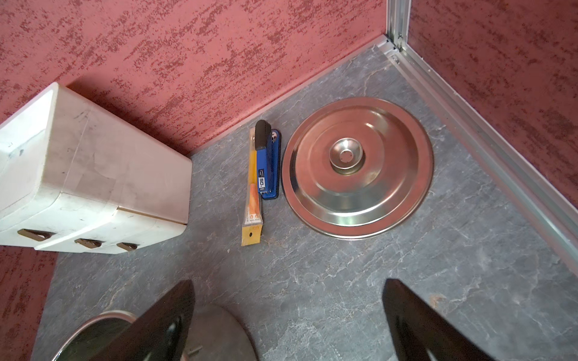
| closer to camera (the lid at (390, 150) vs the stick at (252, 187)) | The lid |
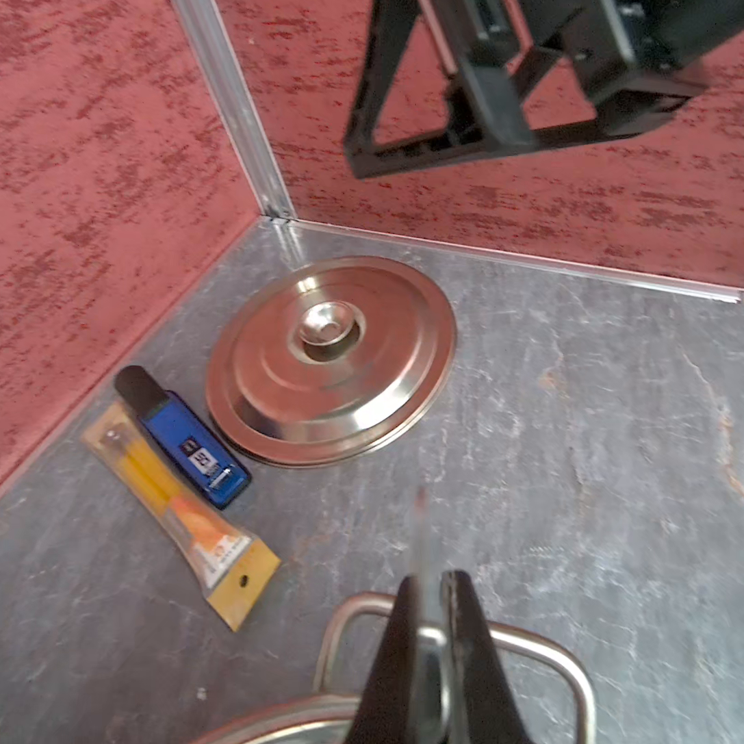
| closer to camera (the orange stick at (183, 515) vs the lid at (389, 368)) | The orange stick |
